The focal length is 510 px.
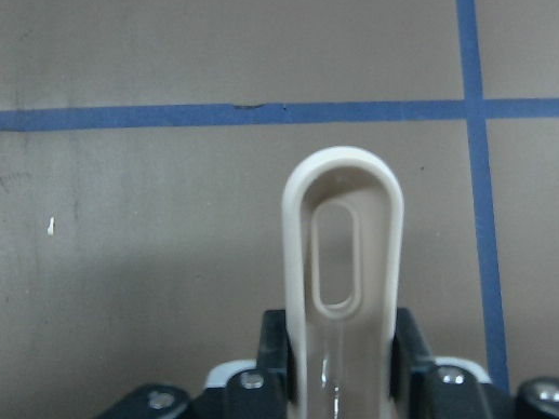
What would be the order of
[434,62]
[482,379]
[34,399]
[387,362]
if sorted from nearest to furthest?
[482,379], [387,362], [34,399], [434,62]

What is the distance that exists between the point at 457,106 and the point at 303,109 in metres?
0.076

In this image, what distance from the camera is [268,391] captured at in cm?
10.5

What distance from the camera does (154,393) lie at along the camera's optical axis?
10.4 cm

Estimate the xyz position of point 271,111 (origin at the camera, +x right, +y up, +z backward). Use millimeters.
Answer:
(-3, 46, -237)

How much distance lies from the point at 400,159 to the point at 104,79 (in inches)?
5.58

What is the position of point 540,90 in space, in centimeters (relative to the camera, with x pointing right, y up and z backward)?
(13.0, 6.0, -24.6)

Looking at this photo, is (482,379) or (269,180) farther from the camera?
(269,180)

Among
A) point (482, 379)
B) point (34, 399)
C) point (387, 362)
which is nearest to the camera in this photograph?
point (482, 379)

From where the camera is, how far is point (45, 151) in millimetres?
229

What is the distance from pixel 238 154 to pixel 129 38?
74 millimetres

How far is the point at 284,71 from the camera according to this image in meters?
0.239

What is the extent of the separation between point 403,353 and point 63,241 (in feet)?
0.530

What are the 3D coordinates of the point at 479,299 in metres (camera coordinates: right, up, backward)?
(0.094, -0.043, -0.235)

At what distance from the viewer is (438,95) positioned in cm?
24.3

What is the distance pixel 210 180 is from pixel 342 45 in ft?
0.297

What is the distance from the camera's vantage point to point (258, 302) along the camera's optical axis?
8.99 inches

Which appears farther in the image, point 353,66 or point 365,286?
point 353,66

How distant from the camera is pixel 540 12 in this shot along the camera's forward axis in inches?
9.85

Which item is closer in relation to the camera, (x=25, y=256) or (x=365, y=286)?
(x=365, y=286)

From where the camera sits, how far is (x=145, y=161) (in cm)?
23.1

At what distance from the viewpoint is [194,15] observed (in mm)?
239

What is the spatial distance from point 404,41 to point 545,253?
123 millimetres
